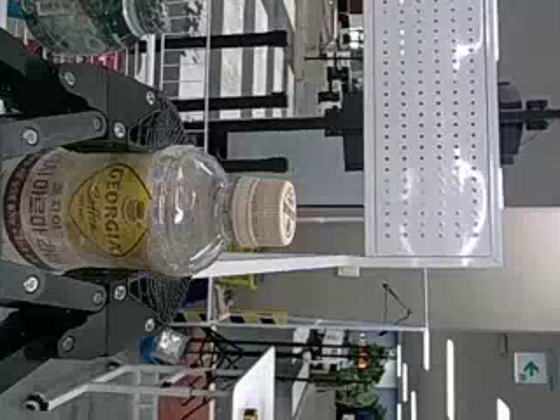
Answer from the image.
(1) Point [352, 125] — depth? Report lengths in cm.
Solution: 146.3
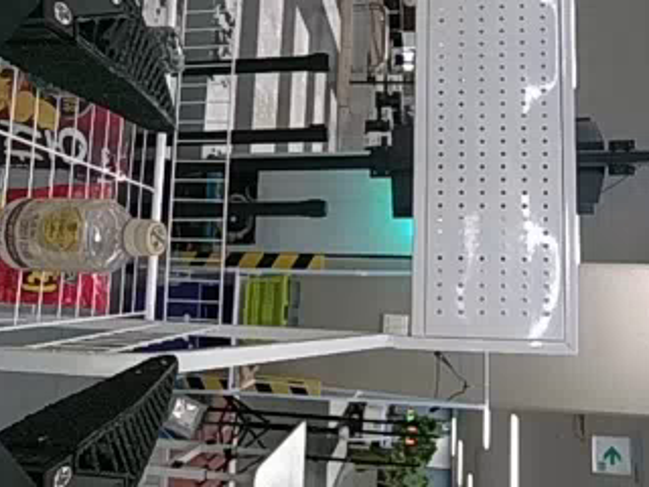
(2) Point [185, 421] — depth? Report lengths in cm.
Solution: 218.8
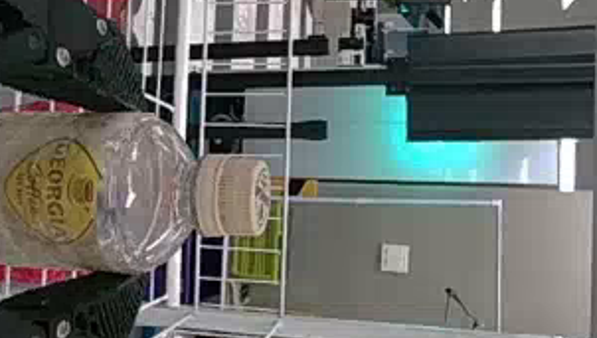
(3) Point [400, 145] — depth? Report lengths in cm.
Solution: 202.4
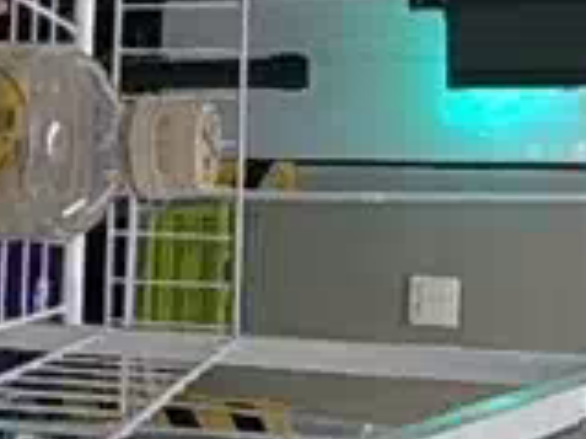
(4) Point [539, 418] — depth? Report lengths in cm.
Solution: 32.4
